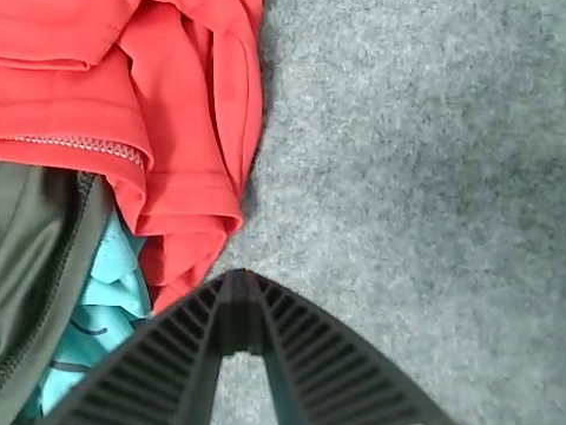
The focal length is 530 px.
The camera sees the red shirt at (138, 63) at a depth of 215 mm.
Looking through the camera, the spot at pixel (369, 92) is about 230 mm away.
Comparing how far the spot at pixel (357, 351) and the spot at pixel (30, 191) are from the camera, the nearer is the spot at pixel (357, 351).
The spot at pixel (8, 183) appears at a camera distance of 207 mm.
